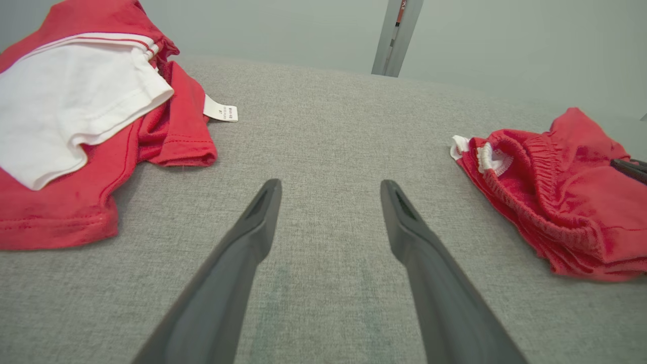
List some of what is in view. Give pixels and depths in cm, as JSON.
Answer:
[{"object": "shirt", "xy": [76, 126], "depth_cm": 15.8}, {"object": "shorts", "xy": [555, 187], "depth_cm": 16.9}]

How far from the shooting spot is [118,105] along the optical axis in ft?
0.58

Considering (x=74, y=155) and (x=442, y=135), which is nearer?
(x=74, y=155)

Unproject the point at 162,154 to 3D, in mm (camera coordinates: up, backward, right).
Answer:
(15, -172, -114)

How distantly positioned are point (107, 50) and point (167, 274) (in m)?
0.18

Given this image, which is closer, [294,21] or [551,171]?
[551,171]

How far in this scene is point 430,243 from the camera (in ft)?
0.23

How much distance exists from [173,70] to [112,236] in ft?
0.47

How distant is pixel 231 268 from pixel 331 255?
0.09 meters

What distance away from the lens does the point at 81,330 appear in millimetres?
110

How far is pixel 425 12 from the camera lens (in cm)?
56.9

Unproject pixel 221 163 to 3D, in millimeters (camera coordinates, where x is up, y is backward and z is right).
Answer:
(9, -189, -79)

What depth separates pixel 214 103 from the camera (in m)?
0.23

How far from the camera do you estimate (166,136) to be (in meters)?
0.18

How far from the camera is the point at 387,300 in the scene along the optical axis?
137 millimetres

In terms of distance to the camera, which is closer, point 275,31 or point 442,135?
point 442,135

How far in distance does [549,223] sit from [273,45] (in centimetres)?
63.8

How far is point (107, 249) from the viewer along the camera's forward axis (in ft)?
0.44
